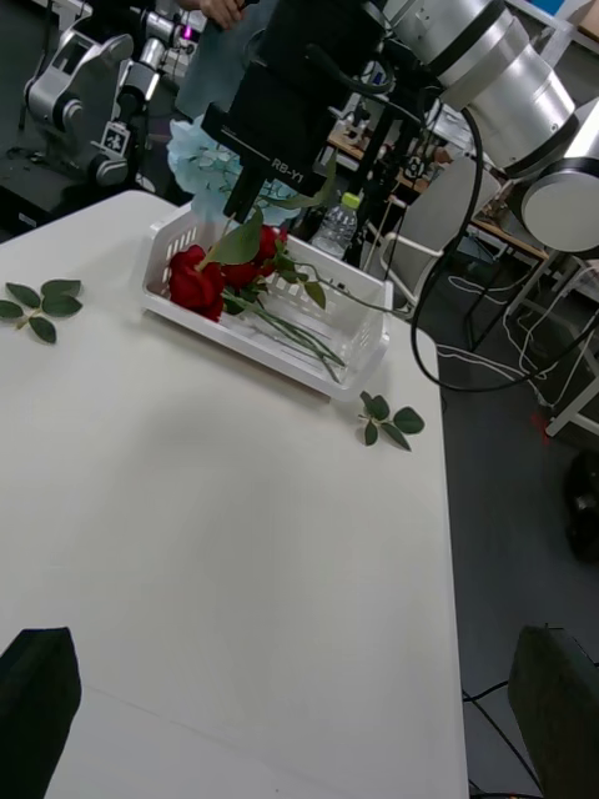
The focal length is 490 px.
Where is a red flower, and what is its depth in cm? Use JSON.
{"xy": [205, 292], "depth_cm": 69.7}
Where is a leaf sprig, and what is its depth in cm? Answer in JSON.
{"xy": [377, 412], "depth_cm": 75.6}
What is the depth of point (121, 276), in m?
0.761
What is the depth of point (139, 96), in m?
1.943
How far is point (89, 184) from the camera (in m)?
2.182
